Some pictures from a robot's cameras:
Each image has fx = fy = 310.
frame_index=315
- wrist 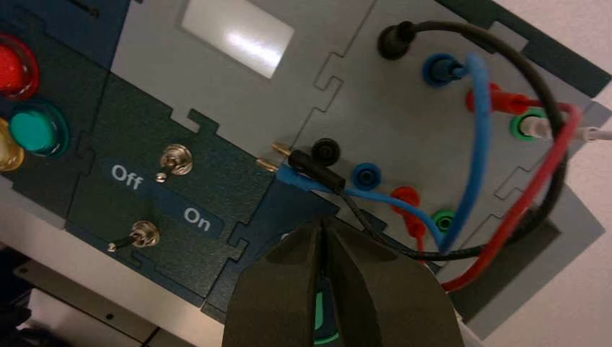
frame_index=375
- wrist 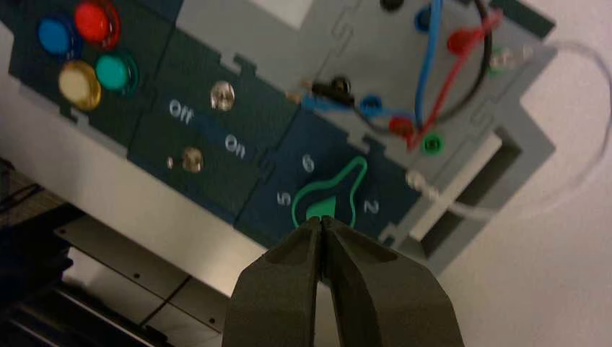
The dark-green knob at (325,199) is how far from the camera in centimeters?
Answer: 21 centimetres from the camera.
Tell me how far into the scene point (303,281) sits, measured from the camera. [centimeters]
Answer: It's roughly 8 centimetres from the lens.
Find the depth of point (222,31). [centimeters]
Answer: I'd say 20 centimetres.
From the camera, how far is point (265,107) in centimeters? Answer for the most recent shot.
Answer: Estimated at 21 centimetres.
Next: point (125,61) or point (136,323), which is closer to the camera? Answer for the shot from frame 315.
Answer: Point (125,61) is nearer the lens.
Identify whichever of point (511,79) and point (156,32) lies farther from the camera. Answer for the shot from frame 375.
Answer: Point (156,32) is further.
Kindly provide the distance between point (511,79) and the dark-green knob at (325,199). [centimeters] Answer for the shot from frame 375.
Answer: Straight line: 13 centimetres.
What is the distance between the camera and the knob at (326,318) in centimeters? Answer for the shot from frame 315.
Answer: 16 centimetres from the camera.
